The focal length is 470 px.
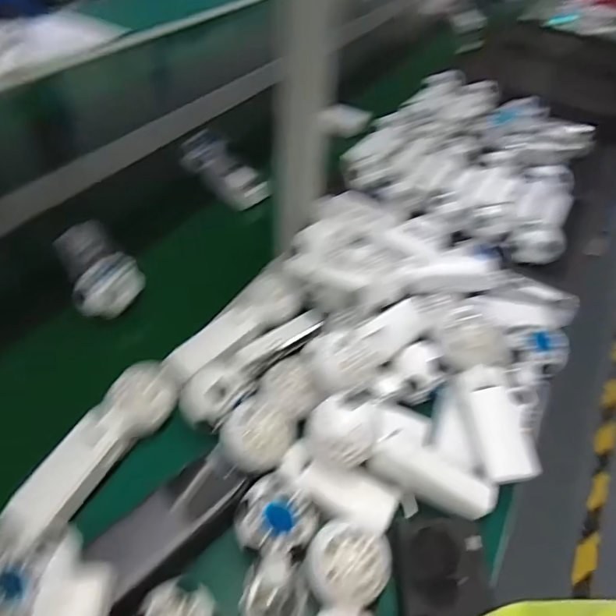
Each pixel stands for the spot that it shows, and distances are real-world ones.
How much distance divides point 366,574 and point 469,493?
0.118 metres

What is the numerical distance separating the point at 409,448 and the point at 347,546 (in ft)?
0.369

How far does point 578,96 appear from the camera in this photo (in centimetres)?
121.9

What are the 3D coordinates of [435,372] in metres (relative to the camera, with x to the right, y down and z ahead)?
(0.131, 0.066, 0.486)

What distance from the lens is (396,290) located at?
0.548 metres

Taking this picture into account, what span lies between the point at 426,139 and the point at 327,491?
64.2 centimetres

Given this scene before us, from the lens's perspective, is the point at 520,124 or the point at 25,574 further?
the point at 520,124

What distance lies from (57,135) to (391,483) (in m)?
2.132

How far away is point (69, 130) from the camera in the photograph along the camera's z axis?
2.033 m

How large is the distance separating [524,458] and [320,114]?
2.490ft

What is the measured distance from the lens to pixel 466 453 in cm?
44.9

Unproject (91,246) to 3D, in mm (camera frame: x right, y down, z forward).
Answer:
(-281, -81, 614)

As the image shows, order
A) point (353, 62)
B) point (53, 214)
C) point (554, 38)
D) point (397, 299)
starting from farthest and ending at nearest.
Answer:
1. point (353, 62)
2. point (554, 38)
3. point (53, 214)
4. point (397, 299)

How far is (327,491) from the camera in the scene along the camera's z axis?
16.33 inches

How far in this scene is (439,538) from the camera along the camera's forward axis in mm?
390

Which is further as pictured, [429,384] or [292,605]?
[429,384]

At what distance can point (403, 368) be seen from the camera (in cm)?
50.4

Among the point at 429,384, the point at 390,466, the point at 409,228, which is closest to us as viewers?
the point at 390,466

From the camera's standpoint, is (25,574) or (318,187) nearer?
(25,574)

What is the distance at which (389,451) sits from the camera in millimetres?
431

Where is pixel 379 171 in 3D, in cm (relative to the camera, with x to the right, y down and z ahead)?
(11.2, -21.5, 74.4)

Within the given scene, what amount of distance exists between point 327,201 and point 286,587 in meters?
0.527

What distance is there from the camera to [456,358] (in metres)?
0.482
